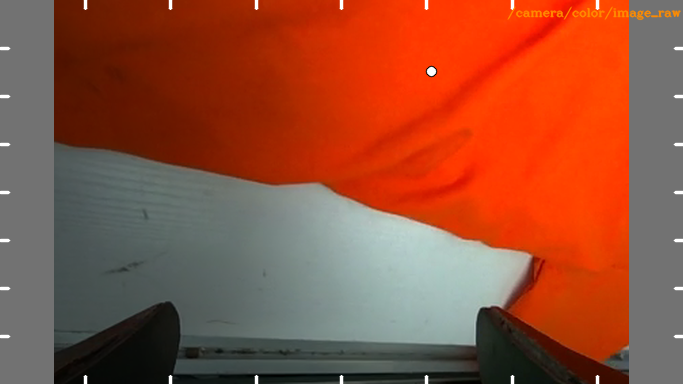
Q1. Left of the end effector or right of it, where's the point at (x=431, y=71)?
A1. right

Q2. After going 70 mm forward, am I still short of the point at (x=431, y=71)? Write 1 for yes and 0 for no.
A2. 1

